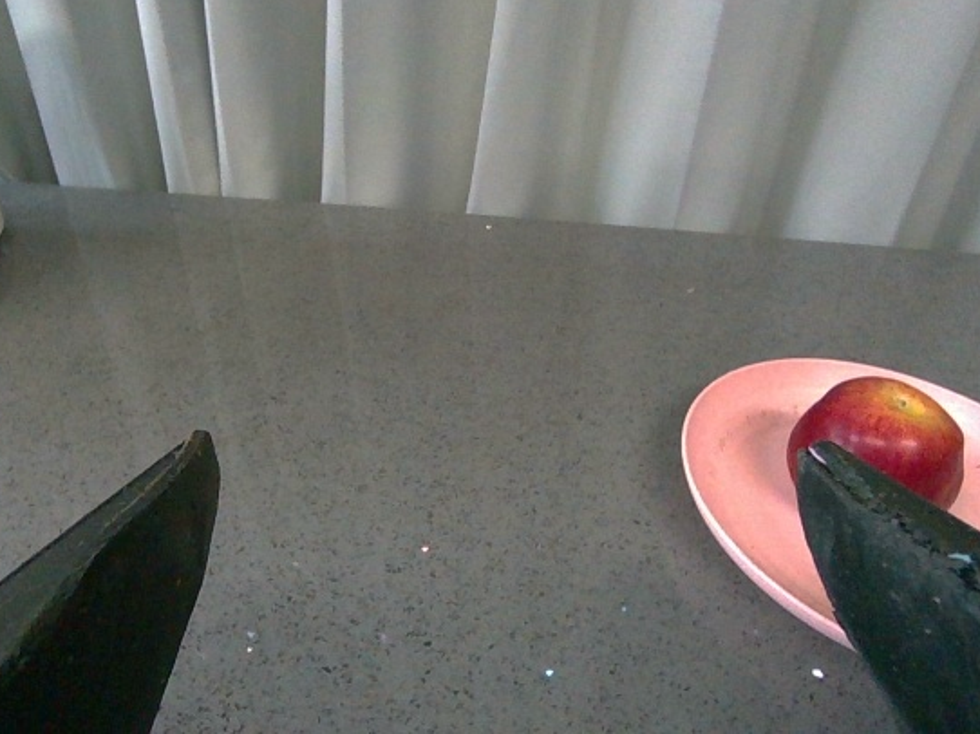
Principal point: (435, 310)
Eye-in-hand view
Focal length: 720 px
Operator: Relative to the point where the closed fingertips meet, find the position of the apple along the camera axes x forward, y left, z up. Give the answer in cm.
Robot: (26.4, -22.5, -3.7)
